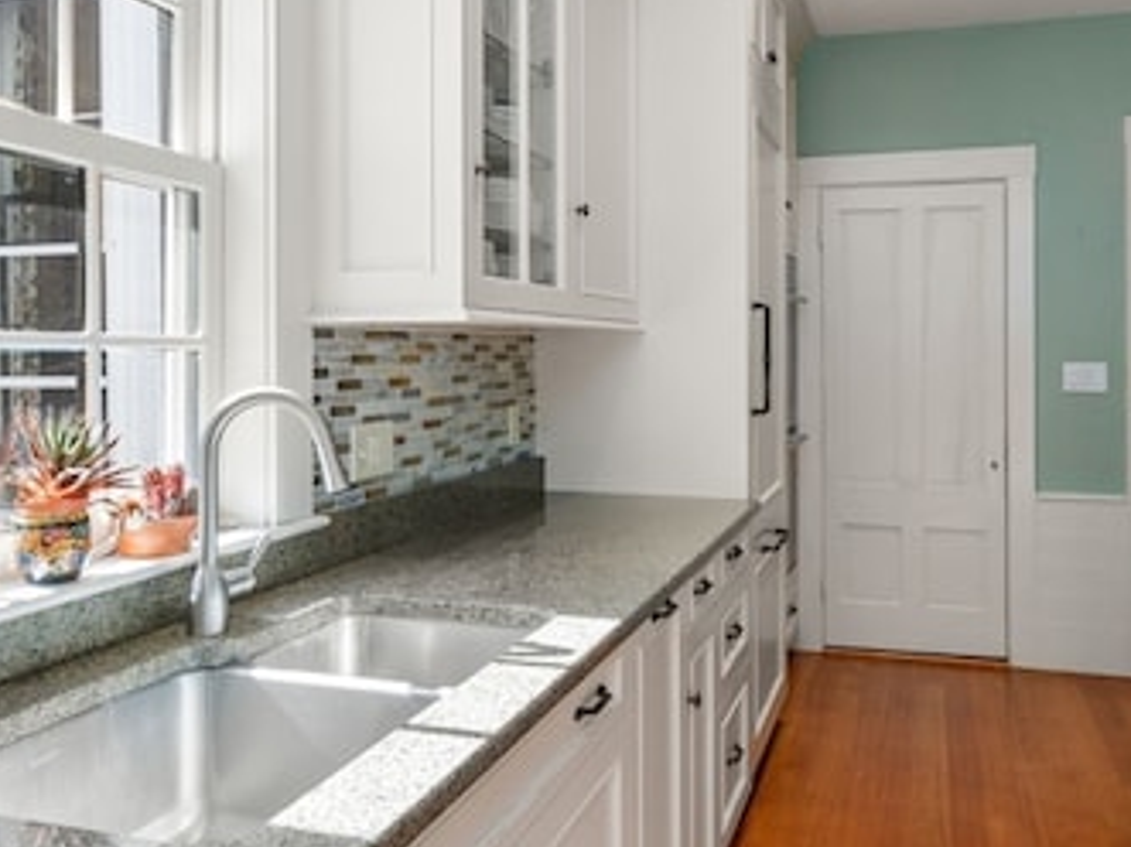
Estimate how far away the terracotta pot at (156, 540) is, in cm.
160.4
